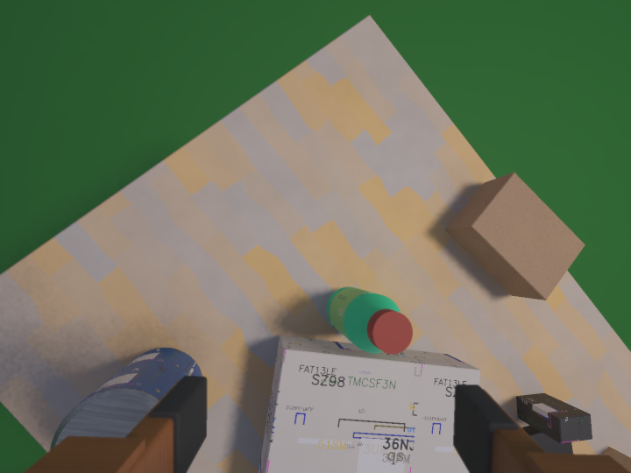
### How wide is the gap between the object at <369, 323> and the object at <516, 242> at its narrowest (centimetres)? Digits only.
11.8

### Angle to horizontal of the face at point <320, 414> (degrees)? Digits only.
0

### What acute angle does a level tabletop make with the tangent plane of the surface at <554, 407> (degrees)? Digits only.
90

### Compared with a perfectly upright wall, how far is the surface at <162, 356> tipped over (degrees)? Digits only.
0

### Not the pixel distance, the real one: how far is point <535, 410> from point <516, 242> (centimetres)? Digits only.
18.1

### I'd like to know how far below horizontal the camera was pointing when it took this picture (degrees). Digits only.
79

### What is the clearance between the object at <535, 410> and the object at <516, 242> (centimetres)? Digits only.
11.2

